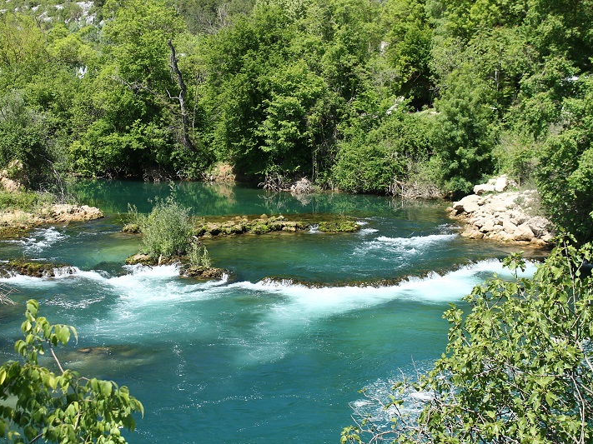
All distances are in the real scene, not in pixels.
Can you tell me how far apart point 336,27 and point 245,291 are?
2845 cm

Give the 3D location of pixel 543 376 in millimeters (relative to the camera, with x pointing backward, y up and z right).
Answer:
(-6099, -1570, 2510)

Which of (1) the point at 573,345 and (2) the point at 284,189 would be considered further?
(2) the point at 284,189

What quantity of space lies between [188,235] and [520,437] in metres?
18.4

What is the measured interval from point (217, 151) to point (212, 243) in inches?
849

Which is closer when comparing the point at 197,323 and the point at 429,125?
the point at 197,323

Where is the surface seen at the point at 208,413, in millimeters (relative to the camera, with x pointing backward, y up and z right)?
(-11933, -3866, -1783)

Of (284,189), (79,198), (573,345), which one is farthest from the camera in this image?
(284,189)

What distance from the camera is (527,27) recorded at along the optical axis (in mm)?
23233

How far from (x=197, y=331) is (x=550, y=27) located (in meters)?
15.6

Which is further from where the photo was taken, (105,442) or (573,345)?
(573,345)

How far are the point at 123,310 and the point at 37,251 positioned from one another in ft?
25.7

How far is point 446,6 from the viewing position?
5155cm

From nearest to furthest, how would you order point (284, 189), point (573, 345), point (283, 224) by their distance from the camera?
point (573, 345)
point (283, 224)
point (284, 189)

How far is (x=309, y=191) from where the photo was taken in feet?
132

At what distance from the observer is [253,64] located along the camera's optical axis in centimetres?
4166

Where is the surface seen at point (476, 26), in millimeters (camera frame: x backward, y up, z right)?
(-47040, 15418, 14162)

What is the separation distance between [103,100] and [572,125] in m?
36.1

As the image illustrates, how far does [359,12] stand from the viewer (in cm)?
4593

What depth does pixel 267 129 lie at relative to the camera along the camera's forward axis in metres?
41.0

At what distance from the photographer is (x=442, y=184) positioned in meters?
35.8

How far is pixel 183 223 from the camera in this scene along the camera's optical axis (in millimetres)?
22442

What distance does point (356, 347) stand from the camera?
49.7ft
